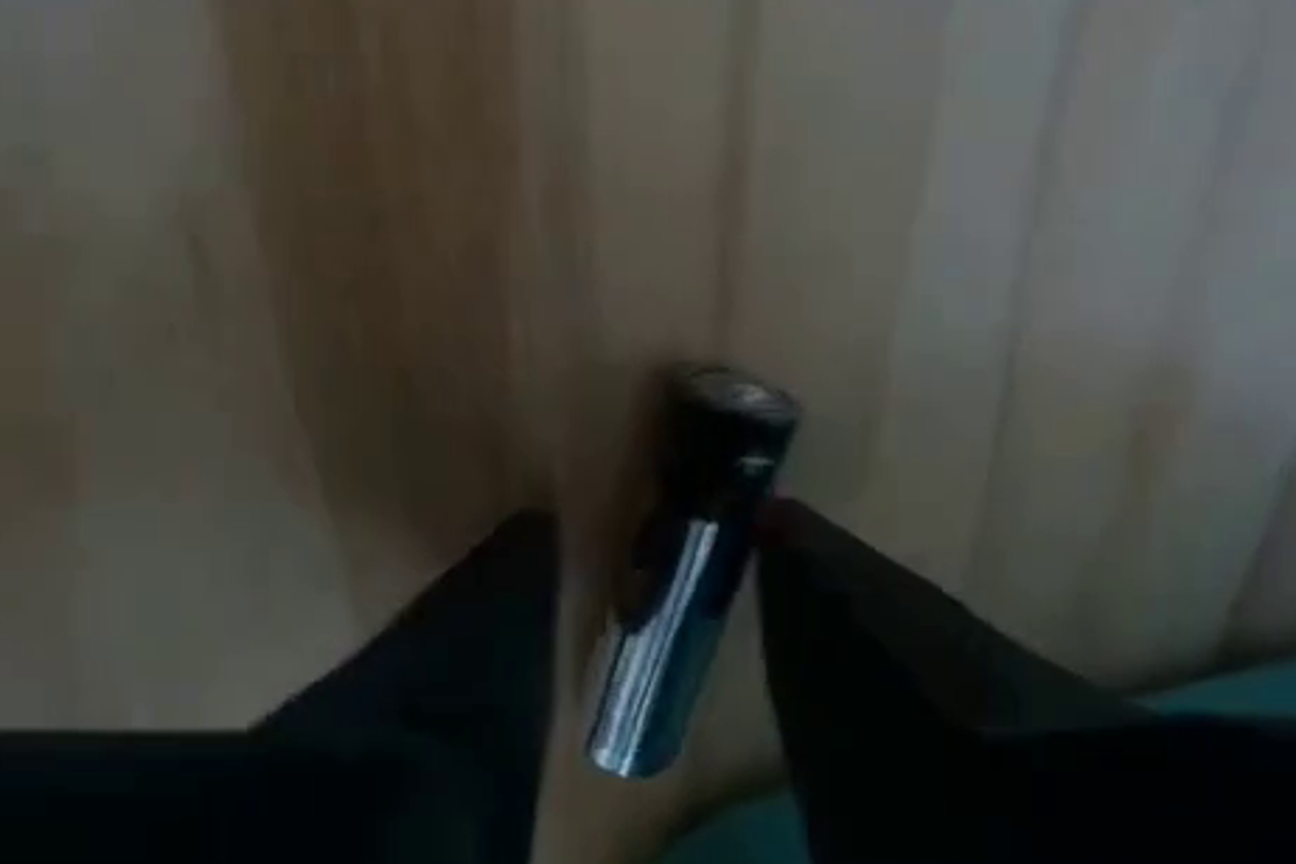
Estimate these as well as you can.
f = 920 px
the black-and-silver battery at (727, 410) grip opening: 0.4in
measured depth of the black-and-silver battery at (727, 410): 3.5in
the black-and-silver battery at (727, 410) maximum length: 1.9in
